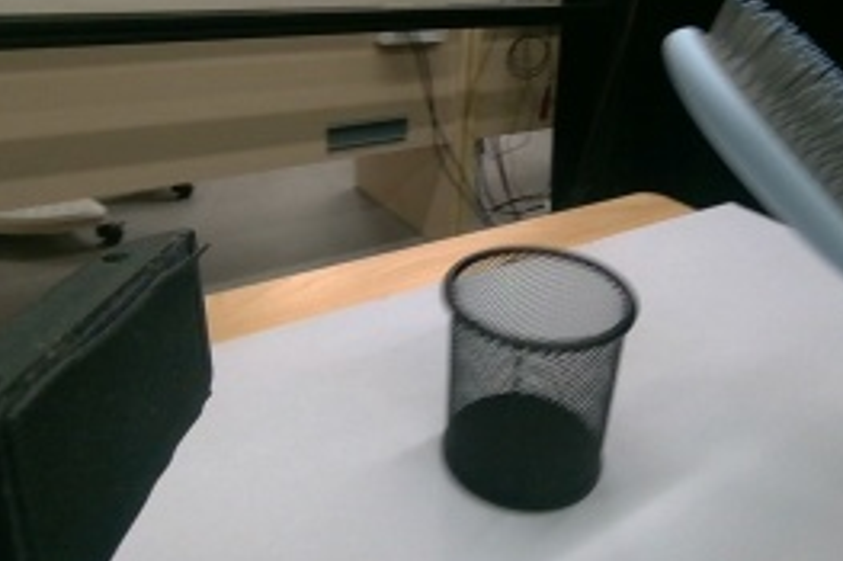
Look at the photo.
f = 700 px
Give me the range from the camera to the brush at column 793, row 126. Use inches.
approx. 9.1in
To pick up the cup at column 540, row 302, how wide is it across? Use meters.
approx. 0.074m
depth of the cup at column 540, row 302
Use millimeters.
approx. 359mm
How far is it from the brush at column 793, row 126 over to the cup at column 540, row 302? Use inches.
approx. 6.5in
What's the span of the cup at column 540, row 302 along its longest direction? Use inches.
approx. 4.9in
